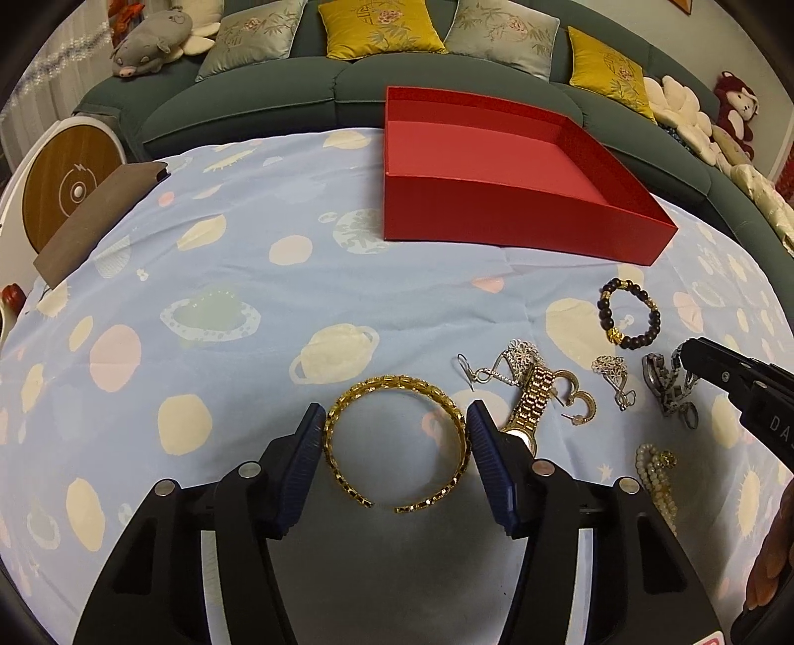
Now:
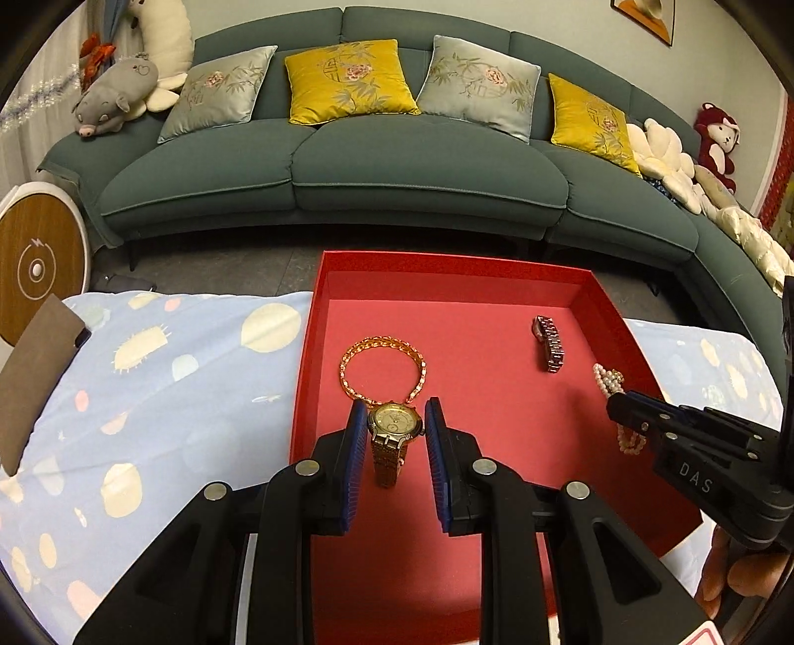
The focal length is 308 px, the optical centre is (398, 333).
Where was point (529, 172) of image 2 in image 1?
[547, 101]
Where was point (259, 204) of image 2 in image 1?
[303, 120]
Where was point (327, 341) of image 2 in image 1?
[392, 146]
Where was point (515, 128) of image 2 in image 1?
[536, 69]
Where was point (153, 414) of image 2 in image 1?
[245, 186]
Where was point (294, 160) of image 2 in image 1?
[336, 82]
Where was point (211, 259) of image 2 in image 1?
hidden
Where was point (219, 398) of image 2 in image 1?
[308, 170]
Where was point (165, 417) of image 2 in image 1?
[258, 184]
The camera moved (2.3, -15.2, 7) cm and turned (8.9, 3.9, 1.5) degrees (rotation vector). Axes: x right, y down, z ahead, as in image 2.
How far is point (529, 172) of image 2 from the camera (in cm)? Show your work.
Same point in image 1: (547, 101)
Lens distortion: too large to triangulate
Estimated depth ≈ 65.7 cm
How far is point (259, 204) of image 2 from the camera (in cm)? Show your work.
Same point in image 1: (303, 120)
Lens distortion: too large to triangulate
Estimated depth ≈ 66.8 cm
